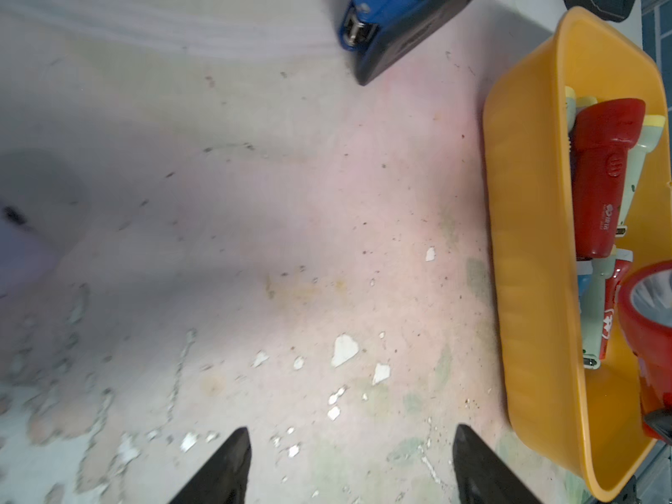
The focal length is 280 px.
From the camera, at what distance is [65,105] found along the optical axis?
131mm

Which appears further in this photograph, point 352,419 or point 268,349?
point 352,419

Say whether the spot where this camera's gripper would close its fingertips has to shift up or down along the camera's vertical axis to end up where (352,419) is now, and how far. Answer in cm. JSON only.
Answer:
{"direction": "down", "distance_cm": 4.9}

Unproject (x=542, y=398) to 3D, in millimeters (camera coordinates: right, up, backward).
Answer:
(166, -110, -211)

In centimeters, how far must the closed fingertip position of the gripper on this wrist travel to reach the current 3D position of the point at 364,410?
10.6

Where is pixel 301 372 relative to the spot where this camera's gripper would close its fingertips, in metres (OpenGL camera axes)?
(-0.026, -0.012, -0.076)

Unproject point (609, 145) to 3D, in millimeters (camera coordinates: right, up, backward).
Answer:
(227, 83, -227)

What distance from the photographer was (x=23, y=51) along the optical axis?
12.7cm

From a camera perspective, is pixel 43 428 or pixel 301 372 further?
pixel 301 372

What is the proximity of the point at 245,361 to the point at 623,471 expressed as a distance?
12.77 inches

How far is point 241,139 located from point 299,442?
0.548ft

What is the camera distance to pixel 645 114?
218mm

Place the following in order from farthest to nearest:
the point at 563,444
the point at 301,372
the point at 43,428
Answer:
the point at 563,444 > the point at 301,372 > the point at 43,428

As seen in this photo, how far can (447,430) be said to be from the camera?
22.0 cm

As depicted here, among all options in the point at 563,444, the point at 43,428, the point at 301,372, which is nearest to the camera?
the point at 43,428

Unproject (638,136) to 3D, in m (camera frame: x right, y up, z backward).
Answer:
(0.246, 0.088, -0.222)

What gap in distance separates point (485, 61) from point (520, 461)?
1.205ft

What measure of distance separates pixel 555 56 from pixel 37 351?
1.044 feet

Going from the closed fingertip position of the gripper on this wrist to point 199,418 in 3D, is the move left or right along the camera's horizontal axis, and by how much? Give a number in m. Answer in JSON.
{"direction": "left", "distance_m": 0.074}

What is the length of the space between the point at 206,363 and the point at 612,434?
374 mm

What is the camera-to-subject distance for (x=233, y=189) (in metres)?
0.159

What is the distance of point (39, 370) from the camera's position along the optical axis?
119mm

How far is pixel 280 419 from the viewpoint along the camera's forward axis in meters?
0.161

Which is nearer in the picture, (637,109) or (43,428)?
(43,428)

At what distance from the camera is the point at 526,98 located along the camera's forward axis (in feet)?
0.691

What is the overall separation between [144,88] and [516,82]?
24.9 centimetres

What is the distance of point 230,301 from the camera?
154mm
